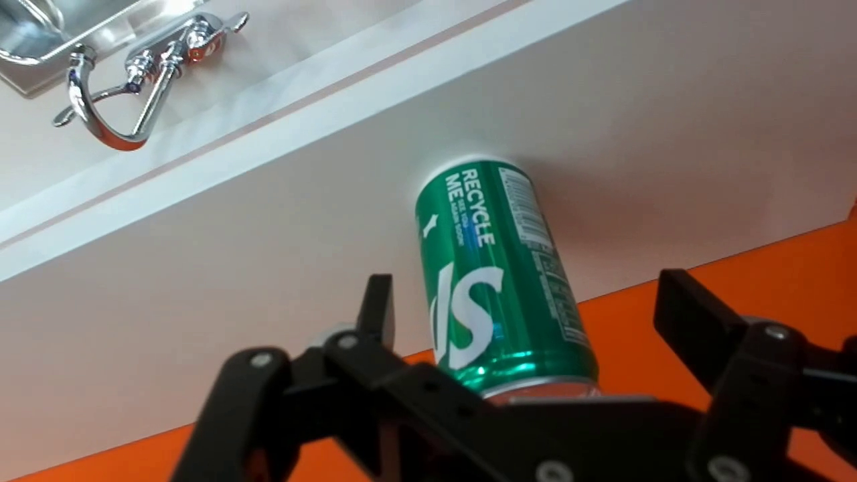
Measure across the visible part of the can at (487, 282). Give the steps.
True size ≈ 5.2 cm
Endpoints: (425, 291), (565, 272)
Size in pixels = √((565 - 425)² + (291 - 272)²) = 141 px
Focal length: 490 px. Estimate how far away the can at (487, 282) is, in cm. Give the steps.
Distance from the camera = focal length · true size / size in pixels = 490 · 5.2 / 141 = 18.1 cm
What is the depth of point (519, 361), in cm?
14.4
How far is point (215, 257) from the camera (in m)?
0.243
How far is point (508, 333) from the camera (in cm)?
15.0
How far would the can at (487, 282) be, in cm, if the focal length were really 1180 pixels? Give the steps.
Distance from the camera = focal length · true size / size in pixels = 1180 · 5.2 / 141 = 43.5 cm
